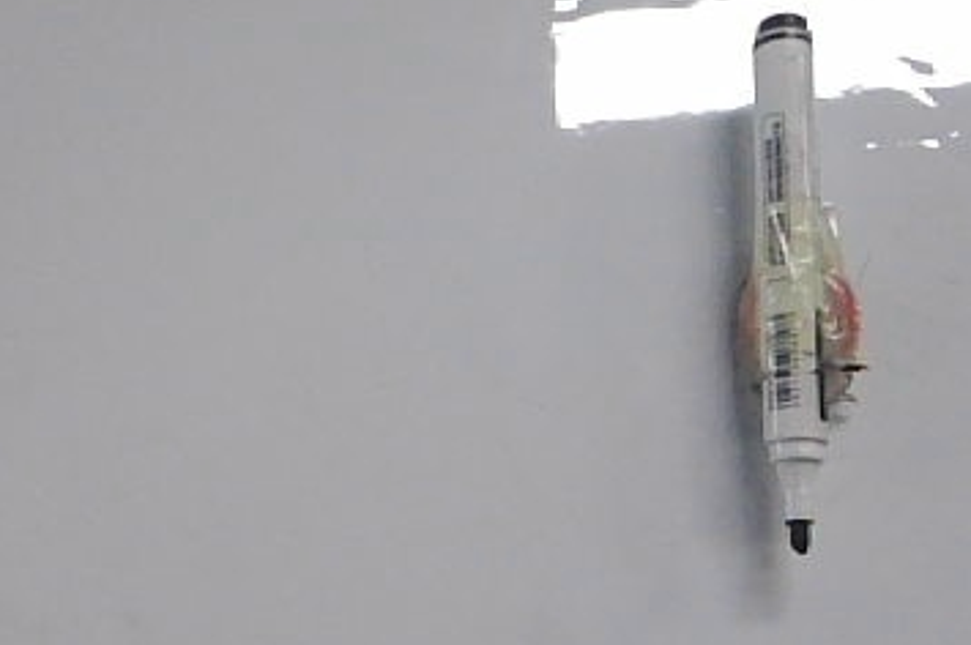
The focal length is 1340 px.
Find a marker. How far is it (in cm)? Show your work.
Position in the image: (802, 293)
Edges: (750, 289), (840, 276)
Span in the image = √((840 - 750)² + (289 - 276)²) = 91 px
Actual span ≈ 2.3 cm
Distance from the camera = focal length · actual span / span in the image = 1340 · 2.3 / 91 = 33.9 cm
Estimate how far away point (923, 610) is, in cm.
32.6
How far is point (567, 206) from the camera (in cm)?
35.6
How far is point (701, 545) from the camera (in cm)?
33.1
